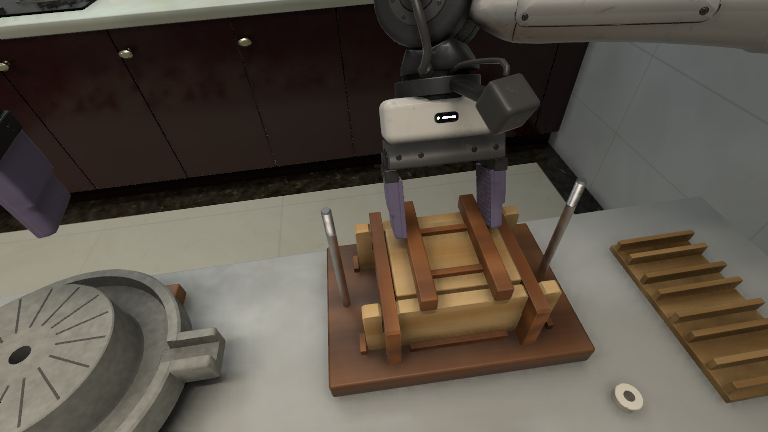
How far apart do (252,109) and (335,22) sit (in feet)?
1.61

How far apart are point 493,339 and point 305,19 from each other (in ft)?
4.36

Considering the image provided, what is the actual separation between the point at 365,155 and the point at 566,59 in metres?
0.99

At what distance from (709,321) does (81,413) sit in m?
0.55

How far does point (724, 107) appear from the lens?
102.2 cm

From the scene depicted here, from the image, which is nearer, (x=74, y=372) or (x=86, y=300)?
(x=74, y=372)

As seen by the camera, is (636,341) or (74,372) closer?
(74,372)

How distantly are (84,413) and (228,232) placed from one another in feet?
4.56

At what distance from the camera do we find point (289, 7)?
49.48 inches

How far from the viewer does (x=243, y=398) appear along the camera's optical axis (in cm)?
33.4

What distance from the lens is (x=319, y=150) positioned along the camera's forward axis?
5.588ft

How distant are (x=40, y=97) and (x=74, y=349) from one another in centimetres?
159.4

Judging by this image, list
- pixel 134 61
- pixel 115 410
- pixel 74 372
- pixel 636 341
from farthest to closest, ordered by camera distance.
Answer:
pixel 134 61 → pixel 636 341 → pixel 115 410 → pixel 74 372

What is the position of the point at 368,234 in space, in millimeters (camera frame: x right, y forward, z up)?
(-15, 358, -18)

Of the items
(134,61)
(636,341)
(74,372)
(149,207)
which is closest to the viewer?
(74,372)

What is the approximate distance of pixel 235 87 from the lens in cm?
144.0

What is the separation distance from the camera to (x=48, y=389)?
263 mm

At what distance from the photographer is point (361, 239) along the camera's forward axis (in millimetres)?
362

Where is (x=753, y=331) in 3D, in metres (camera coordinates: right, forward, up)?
(0.352, 0.346, -0.110)

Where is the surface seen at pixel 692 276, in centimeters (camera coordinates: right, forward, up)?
(33.2, 39.2, -6.5)

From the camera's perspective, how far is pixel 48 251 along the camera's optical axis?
5.103ft

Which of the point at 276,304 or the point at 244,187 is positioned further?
the point at 244,187

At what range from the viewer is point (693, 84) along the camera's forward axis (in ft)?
3.62
